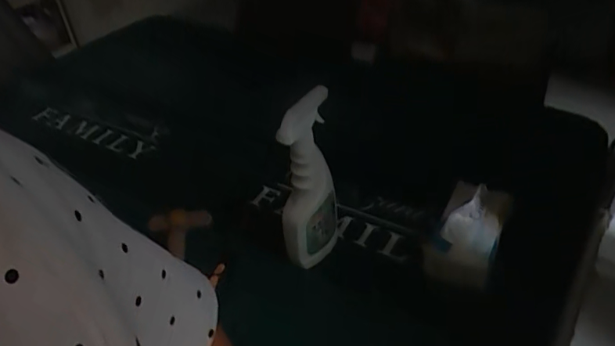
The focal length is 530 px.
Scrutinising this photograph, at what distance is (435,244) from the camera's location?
74.6cm

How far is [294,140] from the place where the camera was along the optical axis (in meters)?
0.64

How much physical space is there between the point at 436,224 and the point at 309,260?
0.655 ft

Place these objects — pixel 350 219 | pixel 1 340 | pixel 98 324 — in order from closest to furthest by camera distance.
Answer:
pixel 1 340
pixel 98 324
pixel 350 219

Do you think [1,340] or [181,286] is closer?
[1,340]

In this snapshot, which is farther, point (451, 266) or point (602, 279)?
point (451, 266)

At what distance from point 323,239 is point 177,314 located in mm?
477

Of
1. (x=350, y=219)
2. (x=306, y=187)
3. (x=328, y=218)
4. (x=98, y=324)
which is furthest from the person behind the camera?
(x=350, y=219)

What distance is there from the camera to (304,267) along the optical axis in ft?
2.52

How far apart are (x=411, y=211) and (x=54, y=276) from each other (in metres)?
0.70

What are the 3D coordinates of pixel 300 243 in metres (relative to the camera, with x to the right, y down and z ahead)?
(-0.009, 0.099, 0.742)

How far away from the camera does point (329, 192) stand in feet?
2.45

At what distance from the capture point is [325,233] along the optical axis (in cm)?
77.8

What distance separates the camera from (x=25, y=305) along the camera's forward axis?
20.2cm

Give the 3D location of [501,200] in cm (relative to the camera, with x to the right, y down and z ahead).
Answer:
(29.9, 4.3, 81.2)

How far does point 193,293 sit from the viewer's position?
330 mm

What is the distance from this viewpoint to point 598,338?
0.50 meters

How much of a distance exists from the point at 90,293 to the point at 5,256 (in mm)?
37

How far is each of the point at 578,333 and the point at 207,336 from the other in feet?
1.19

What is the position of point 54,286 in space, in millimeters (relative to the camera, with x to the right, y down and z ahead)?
(-101, 45, 210)

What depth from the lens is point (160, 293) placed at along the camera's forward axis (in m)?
0.30

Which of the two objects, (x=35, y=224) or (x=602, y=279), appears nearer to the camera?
(x=35, y=224)
